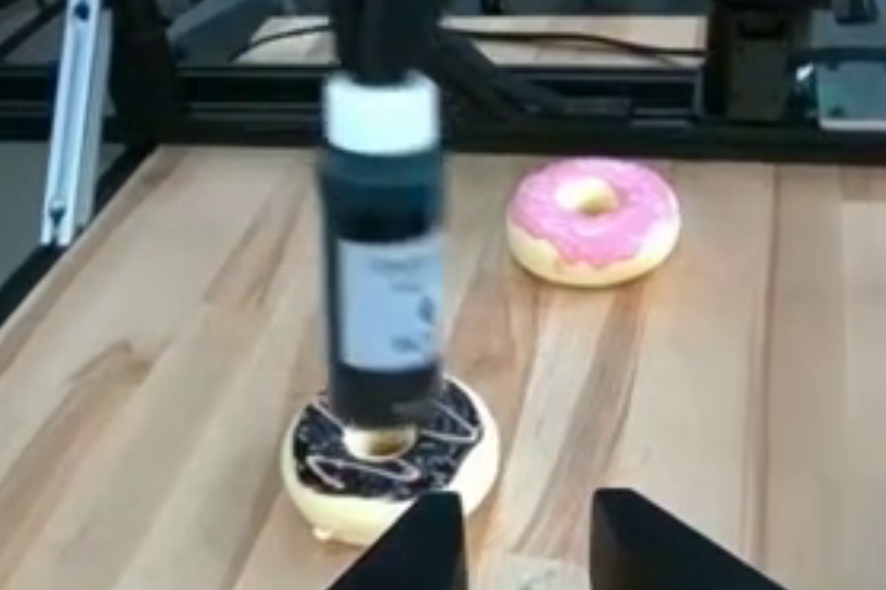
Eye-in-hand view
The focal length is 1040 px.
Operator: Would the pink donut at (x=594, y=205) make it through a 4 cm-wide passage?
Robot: nope
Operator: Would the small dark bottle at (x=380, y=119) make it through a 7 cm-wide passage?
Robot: yep
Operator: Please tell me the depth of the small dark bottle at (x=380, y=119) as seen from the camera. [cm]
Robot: 25.3 cm
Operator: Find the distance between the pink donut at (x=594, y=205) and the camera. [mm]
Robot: 508 mm
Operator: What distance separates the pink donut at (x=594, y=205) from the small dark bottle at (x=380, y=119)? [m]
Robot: 0.270 m
